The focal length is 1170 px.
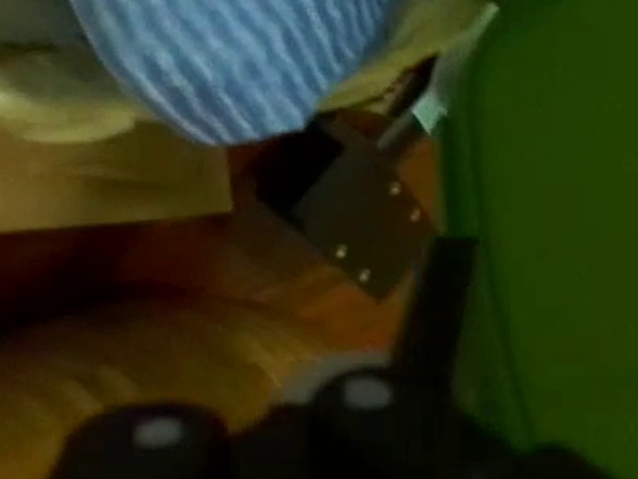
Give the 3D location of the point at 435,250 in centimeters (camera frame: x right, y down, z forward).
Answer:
(1.5, 0.1, 15.1)

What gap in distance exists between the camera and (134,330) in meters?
0.458

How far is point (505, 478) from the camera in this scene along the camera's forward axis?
96mm

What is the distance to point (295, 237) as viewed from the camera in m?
0.540

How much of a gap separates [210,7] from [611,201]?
4.75 inches

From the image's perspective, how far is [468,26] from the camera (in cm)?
36.8

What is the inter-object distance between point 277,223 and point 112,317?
89 mm

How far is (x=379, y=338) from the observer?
1.911ft

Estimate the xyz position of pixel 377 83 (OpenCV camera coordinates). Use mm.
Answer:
(19, -50, 377)

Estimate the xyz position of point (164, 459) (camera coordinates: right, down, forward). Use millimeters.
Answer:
(-13, 19, 110)

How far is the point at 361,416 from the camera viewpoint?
11.5 cm

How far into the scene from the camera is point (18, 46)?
0.338m

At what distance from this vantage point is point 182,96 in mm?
296

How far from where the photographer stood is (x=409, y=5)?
34.9 centimetres

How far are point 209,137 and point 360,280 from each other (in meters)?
0.217
